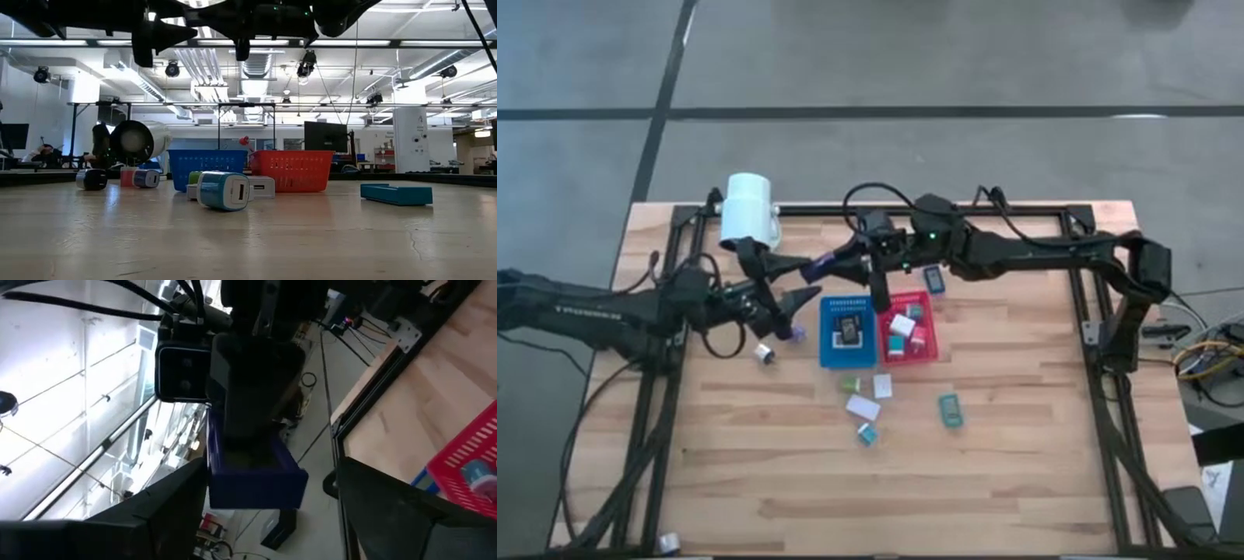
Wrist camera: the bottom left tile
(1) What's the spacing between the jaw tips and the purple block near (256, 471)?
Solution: 1.6cm
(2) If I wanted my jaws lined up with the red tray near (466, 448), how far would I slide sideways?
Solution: Right by 25.5cm
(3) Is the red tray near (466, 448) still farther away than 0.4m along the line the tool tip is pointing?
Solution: No
